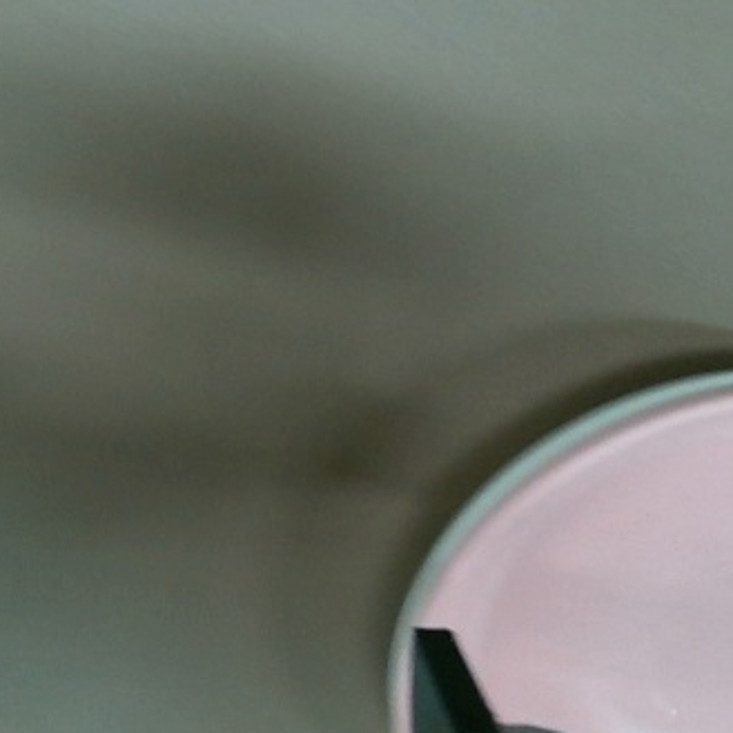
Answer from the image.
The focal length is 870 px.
Is the pink plate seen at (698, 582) at a distance of less than 300mm from the tips of the gripper fingers? Yes or no? -> Yes.
